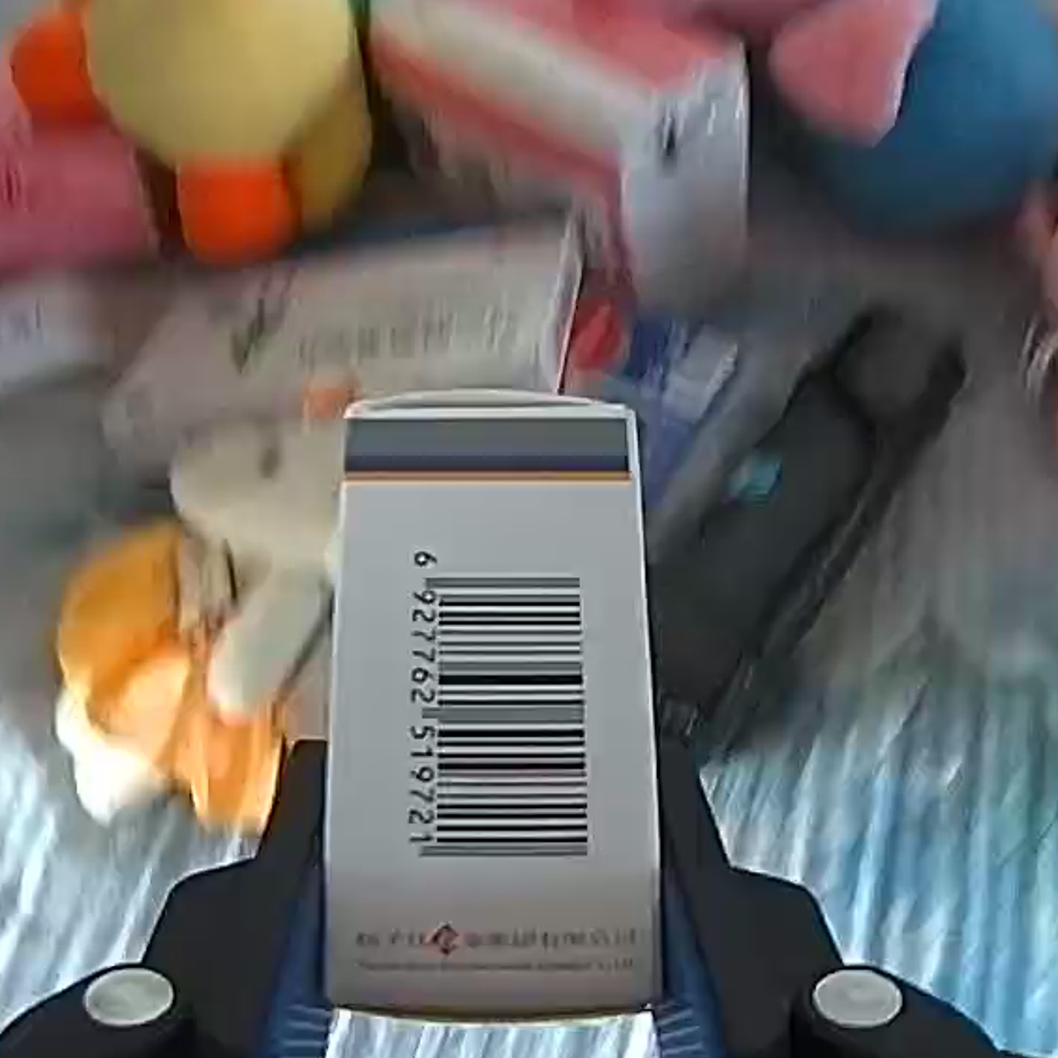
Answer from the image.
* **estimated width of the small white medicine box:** 0.03 m
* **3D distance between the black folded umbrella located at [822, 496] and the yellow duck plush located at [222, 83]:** 0.19 m
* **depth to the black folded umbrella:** 0.26 m
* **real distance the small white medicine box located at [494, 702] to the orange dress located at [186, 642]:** 0.13 m
